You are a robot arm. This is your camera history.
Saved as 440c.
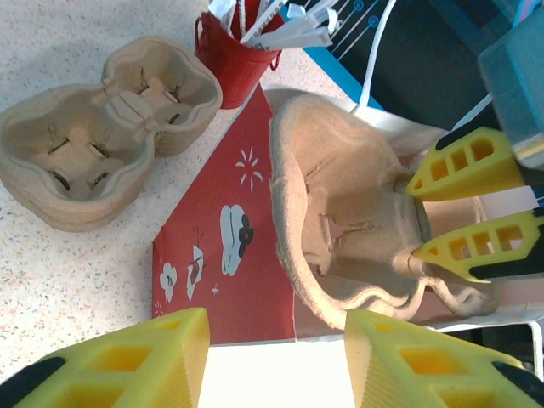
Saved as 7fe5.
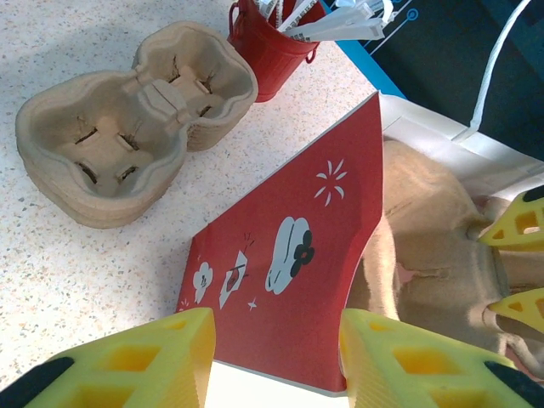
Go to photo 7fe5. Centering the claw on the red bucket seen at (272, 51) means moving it 0.3 inches to the left and 2.3 inches up.
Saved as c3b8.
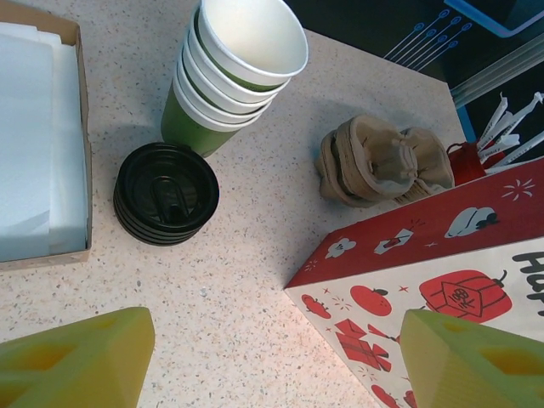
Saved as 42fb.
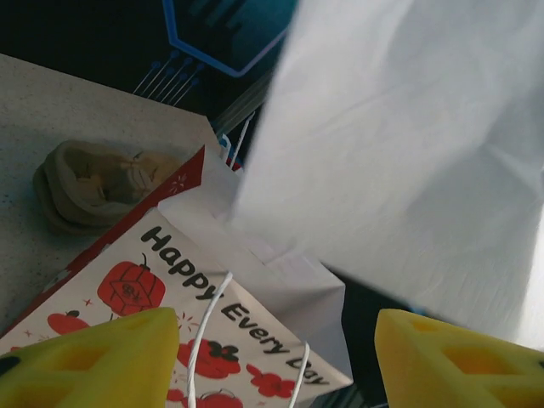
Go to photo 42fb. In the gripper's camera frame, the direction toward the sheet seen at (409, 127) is up.
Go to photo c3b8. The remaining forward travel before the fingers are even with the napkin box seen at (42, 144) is 7.9 inches.
